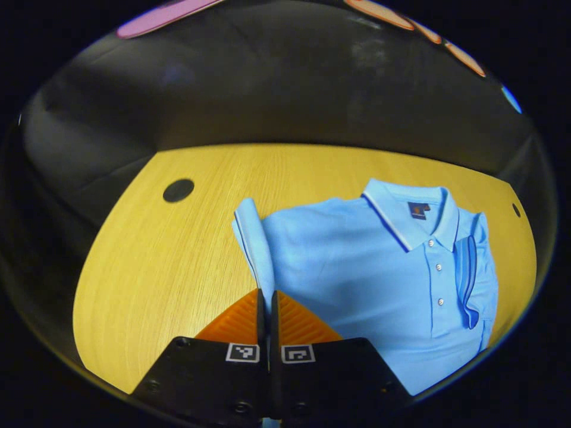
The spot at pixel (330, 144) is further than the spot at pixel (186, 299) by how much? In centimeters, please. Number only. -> 14
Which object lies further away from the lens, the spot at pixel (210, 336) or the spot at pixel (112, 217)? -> spot at pixel (112, 217)
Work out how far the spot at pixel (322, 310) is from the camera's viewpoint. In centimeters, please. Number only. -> 15
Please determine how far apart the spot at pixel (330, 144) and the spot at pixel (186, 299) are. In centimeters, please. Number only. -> 32
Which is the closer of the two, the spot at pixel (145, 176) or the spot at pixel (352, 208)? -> spot at pixel (352, 208)
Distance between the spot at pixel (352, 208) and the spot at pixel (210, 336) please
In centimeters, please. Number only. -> 21
